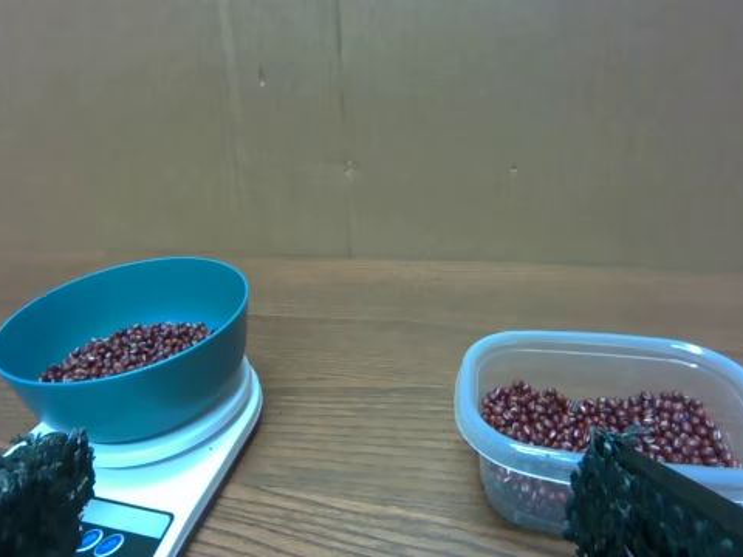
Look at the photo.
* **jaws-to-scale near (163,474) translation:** Left 11 cm / down 17 cm / forward 16 cm
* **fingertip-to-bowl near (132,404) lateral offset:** Left 12 cm
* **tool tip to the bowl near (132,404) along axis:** 16 cm
